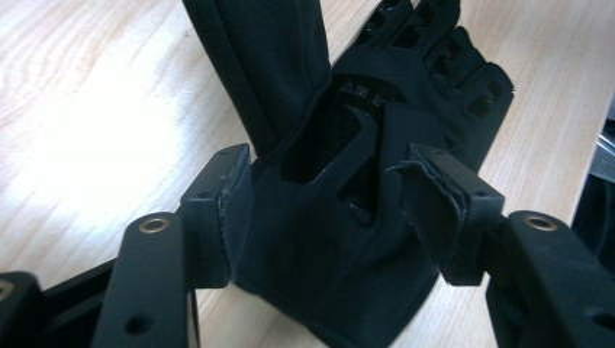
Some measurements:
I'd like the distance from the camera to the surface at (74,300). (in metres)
I'd say 0.065 metres.
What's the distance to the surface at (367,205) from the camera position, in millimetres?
The camera is 143 millimetres from the surface at (367,205).
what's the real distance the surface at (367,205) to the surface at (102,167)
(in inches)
About 4.8 inches apart.
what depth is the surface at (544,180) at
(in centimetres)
I'd say 17.9 centimetres.
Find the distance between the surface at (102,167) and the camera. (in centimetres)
Close to 14.0 centimetres.
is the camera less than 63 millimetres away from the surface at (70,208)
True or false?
False
